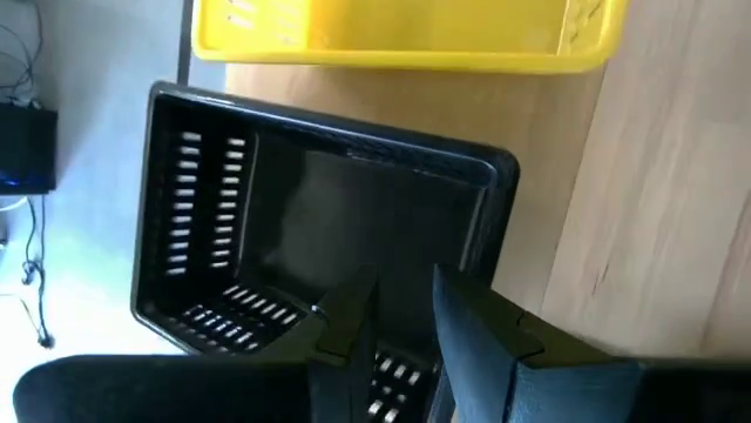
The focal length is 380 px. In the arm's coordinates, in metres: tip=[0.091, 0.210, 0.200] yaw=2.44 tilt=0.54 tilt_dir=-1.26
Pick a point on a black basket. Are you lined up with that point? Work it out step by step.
Black basket: at (317, 223)
Where the gripper would land: (513, 222)
Offset right in the image ≈ -0.090 m
Offset up in the image ≈ 0.007 m
Image right, in the arm's axes = (cos(yaw), sin(yaw)) = (cos(2.44), sin(2.44)) = (-0.764, 0.645)
Image up, in the arm's axes = (-sin(yaw), cos(yaw)) = (-0.645, -0.764)
Move = offset right × image right + offset up × image up = -0.090 × (-0.764, 0.645) + 0.007 × (-0.645, -0.764) = (0.064, -0.063) m
Goal = tip + move = (0.091, 0.210) + (0.064, -0.063) = (0.155, 0.147) m
Distance to move = √(0.064² + (-0.063)²) = 0.090 m
Lined up (within 0.02 m)? 0.090 ≥ 0.02, so no
